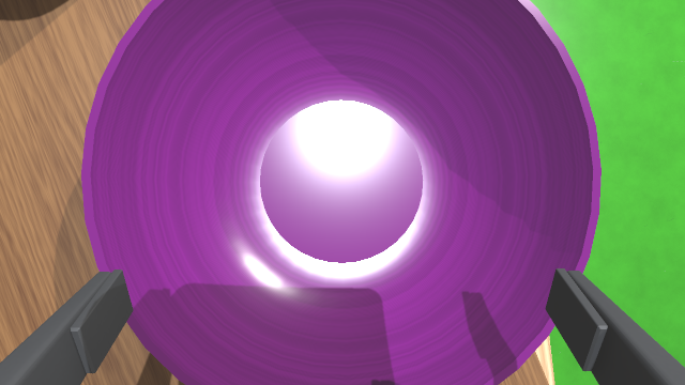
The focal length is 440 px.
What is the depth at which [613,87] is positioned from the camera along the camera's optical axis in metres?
0.886

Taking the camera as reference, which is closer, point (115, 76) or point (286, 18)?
point (115, 76)

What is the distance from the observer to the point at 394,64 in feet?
0.637

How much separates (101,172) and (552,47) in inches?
6.42

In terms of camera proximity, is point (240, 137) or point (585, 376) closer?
point (240, 137)

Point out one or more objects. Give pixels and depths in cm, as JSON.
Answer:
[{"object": "bowl", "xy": [340, 187], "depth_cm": 19.8}]

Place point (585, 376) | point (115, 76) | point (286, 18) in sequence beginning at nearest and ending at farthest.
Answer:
point (115, 76) < point (286, 18) < point (585, 376)

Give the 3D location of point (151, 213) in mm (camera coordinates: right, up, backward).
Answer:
(-73, -8, -168)

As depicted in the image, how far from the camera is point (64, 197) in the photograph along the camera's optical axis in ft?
0.642

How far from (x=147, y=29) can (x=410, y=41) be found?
0.336 feet

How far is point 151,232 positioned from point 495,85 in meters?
0.147

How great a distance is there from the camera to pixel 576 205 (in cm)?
16.0

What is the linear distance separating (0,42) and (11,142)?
0.149ft

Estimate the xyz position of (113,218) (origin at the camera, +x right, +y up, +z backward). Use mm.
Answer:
(-79, -9, -154)

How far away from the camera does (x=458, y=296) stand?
18.2 cm

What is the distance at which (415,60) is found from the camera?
0.627ft

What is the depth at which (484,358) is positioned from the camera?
0.158 metres

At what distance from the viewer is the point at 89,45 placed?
199 mm
